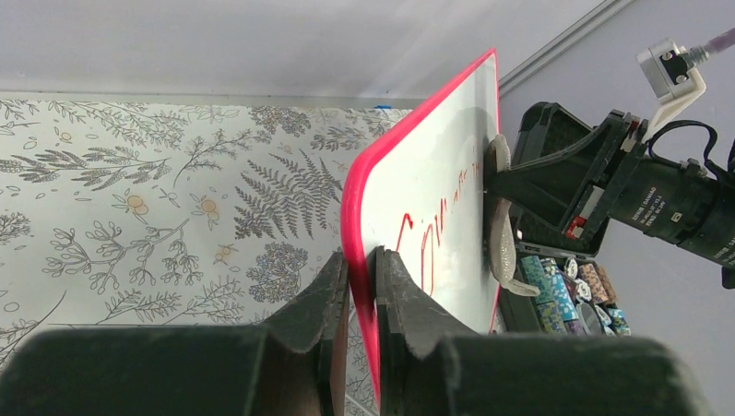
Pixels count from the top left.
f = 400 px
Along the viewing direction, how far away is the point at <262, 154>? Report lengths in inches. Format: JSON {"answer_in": 16.4}
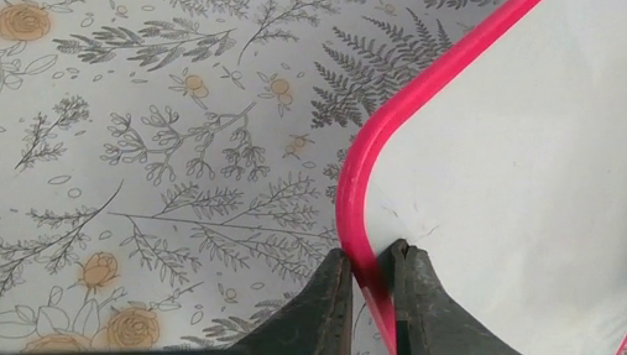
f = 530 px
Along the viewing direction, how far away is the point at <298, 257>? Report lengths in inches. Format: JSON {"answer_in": 13.6}
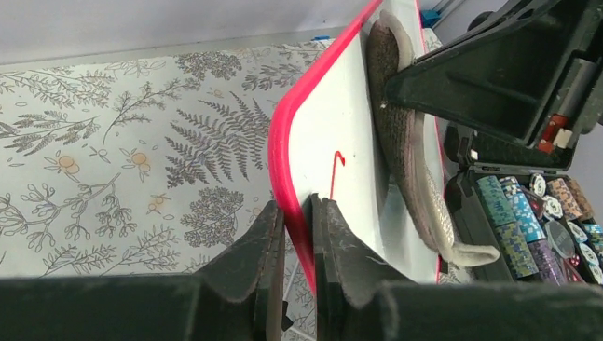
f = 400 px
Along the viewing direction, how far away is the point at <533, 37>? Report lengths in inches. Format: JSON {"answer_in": 7.8}
